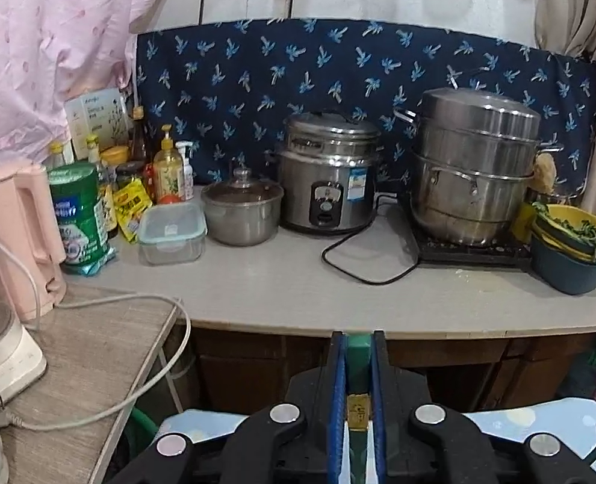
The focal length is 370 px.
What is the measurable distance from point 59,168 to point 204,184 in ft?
1.799

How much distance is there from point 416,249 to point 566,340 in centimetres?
45.5

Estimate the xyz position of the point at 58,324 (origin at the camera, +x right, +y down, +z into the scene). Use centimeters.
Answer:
(-40.3, 13.2, 51.1)

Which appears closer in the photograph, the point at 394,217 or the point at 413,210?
the point at 413,210

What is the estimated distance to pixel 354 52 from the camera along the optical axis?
0.914 metres

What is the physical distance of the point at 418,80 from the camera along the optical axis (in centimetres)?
92.8

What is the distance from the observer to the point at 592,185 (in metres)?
0.853

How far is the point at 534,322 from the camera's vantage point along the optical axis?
57.9 cm

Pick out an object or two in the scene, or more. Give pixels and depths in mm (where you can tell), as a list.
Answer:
- counter [357,288]: 688 mm
- green chopstick [357,462]
- pink kettle [20,240]
- rice cooker [329,182]: 799 mm
- steel steamer pot [471,173]: 667 mm

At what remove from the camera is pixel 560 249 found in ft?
2.067

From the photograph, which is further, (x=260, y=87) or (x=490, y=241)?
(x=260, y=87)

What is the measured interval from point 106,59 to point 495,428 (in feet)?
3.908

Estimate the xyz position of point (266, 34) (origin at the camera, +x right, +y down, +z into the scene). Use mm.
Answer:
(-107, -575, 917)

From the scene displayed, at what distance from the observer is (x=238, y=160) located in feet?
3.729

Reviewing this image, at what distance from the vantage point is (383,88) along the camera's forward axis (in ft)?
3.122

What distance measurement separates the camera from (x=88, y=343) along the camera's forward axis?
0.482 m

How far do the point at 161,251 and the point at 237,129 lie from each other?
0.512 metres

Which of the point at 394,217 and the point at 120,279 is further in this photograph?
the point at 394,217
